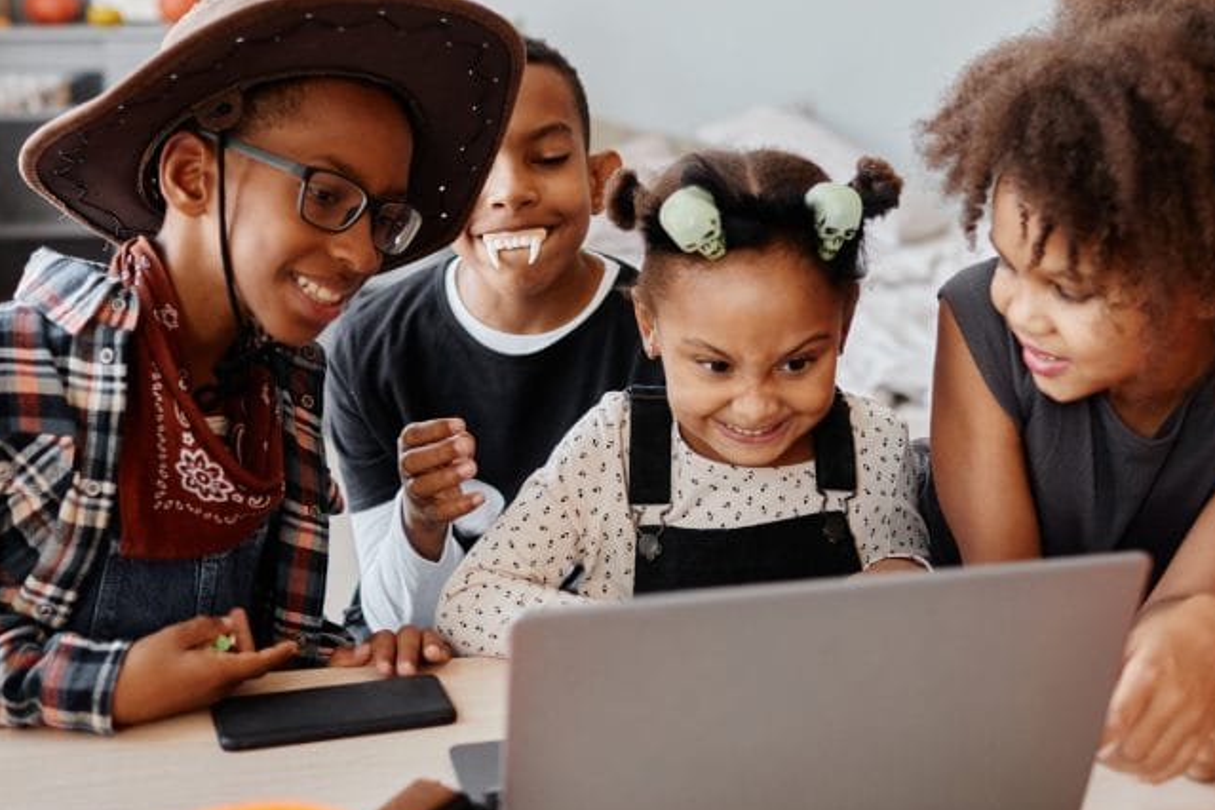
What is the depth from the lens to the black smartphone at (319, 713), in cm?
111.4
